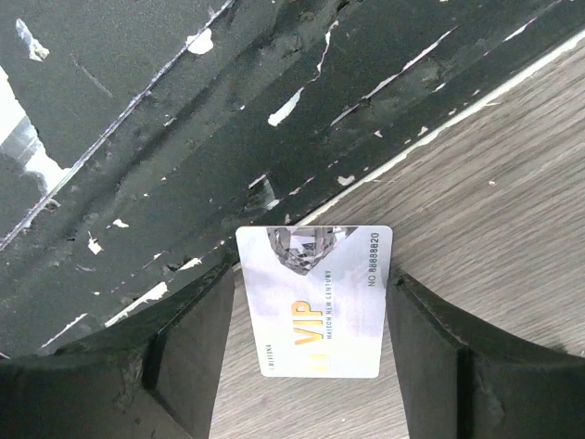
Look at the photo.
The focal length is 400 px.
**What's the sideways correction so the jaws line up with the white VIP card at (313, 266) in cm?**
Right: 0.2 cm

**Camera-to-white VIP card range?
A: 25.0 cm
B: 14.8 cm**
B: 14.8 cm

